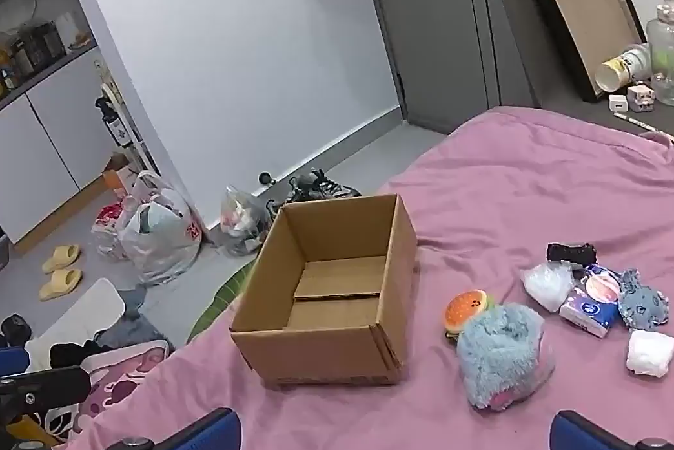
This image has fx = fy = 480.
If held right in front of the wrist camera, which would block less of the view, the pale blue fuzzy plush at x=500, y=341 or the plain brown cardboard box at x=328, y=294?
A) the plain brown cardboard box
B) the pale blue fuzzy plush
B)

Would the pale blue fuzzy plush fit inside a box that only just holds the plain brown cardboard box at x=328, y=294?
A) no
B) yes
B)

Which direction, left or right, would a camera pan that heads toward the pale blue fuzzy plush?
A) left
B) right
B)

